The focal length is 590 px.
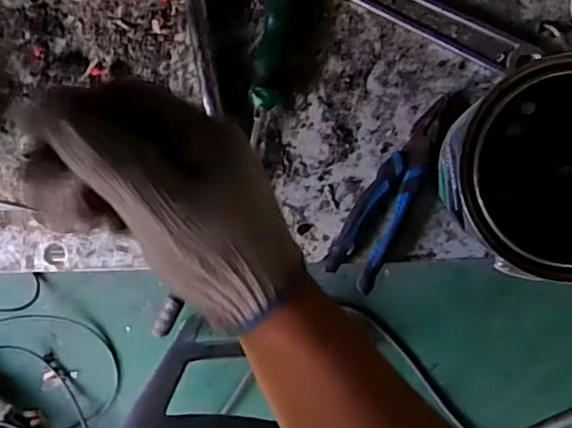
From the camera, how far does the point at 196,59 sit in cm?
56.9

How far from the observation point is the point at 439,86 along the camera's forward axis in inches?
21.87

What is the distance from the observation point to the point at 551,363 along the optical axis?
1023mm

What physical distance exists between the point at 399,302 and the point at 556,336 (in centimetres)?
28.6

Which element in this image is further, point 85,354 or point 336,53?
point 85,354

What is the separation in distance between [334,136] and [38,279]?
829 mm

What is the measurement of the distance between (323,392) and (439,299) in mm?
792

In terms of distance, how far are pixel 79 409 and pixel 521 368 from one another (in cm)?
84.5

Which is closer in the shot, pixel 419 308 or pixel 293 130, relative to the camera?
pixel 293 130

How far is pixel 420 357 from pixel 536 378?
0.206 m

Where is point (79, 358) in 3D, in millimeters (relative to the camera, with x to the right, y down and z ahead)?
(-401, 283, 1179)

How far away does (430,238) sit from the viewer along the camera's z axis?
0.566 m

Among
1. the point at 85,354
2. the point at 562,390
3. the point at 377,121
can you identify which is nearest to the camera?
the point at 377,121

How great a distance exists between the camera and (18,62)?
0.612 metres

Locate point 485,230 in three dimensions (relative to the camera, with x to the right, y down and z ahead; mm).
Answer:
(141, 12, 406)

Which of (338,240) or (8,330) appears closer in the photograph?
(338,240)

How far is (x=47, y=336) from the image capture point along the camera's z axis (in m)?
1.186

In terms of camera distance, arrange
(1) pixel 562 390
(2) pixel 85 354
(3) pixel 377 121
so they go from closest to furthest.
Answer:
(3) pixel 377 121, (1) pixel 562 390, (2) pixel 85 354

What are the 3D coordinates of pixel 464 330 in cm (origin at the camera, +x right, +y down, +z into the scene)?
(32.6, 21.1, 104.7)

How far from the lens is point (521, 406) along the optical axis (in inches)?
39.73

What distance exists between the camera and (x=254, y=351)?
32.7 cm

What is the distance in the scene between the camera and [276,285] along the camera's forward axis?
29.0 cm

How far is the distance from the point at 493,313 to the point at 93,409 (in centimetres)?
79.1
